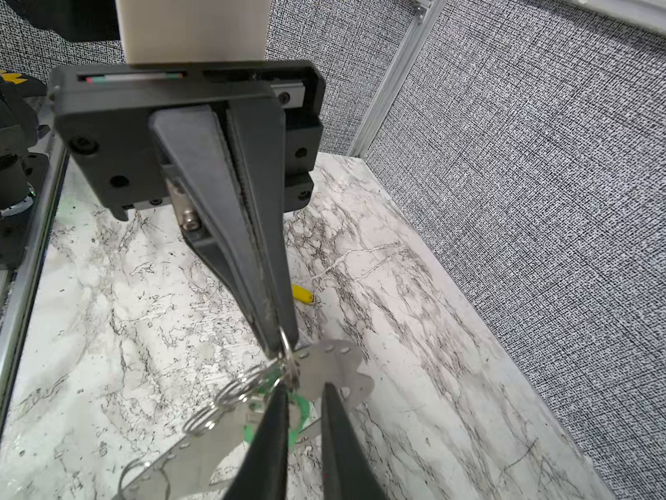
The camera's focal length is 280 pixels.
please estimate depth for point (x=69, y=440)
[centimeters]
22.8 centimeters
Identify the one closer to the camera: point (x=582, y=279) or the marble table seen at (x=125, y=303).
The marble table seen at (x=125, y=303)
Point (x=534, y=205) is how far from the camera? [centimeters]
57.3 centimeters
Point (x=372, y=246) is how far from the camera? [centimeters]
61.0 centimeters
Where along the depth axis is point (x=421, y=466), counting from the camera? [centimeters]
36.1 centimeters
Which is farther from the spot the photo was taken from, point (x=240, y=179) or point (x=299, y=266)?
Point (x=299, y=266)
